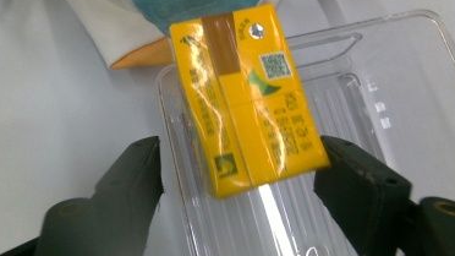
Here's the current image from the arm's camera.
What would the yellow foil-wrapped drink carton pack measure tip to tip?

2.8 in

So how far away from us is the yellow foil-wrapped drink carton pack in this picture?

4.1 in

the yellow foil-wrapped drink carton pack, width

1.8 in

